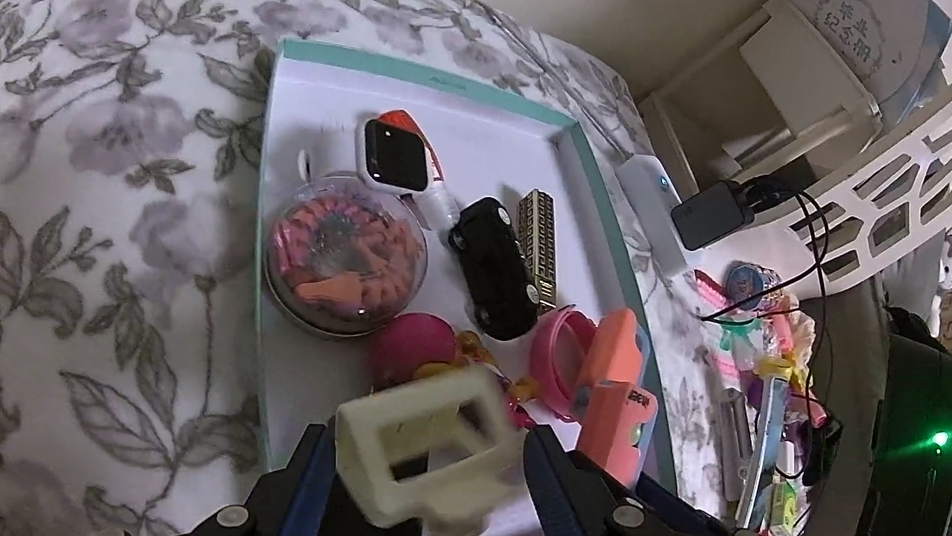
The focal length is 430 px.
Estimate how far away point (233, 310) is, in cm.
17.5
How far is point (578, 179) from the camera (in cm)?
30.3
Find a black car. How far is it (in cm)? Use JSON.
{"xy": [492, 272], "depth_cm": 21.8}
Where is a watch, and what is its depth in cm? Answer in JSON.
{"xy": [397, 160], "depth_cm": 18.0}
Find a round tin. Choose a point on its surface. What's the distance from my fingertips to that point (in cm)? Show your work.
Where the fingertips would meet: pixel (425, 437), depth ≈ 13.1 cm
Round tin: pixel (345, 265), depth ≈ 17.3 cm
Ahead = object depth − fingertip depth = 17.3 − 13.1 = 4.2 cm
Right of the fingertips ≈ -3.3 cm
Down from the fingertips ≈ -6.0 cm
Total distance = √(ahead² + right² + down²) = √(4.2² + (-3.3)² + (-6.0)²) = 8.0 cm
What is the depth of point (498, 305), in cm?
21.6
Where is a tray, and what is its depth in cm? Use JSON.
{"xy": [596, 174], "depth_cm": 28.8}
